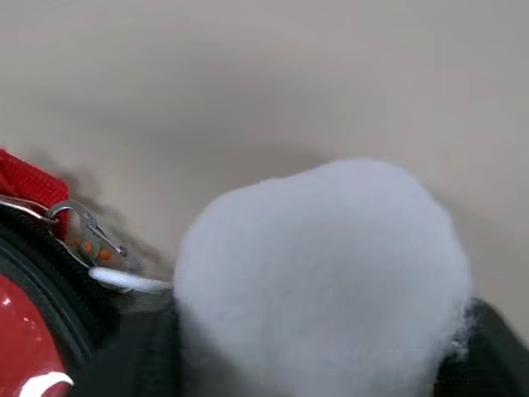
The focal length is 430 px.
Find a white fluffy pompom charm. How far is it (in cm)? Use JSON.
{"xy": [323, 288], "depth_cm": 7.6}
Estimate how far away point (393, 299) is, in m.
0.07
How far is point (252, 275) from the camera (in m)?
0.08
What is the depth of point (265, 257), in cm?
7.8
